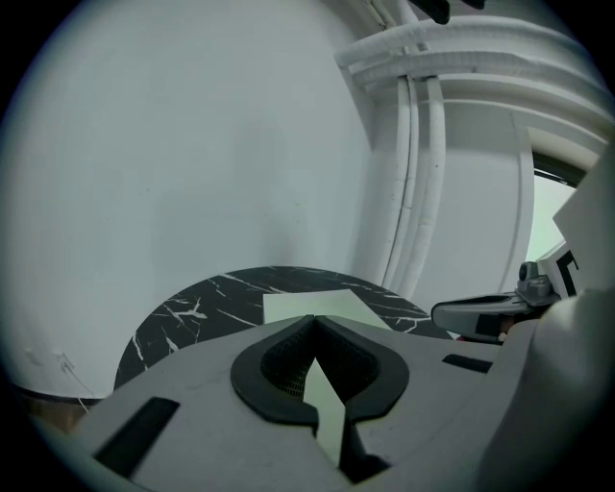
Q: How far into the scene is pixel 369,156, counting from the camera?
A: 92.9 cm.
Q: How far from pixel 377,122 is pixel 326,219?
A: 93.4 cm.
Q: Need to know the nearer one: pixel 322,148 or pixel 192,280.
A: Pixel 192,280.
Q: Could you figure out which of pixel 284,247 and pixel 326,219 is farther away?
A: Pixel 326,219.
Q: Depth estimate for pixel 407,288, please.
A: 65.6 cm.
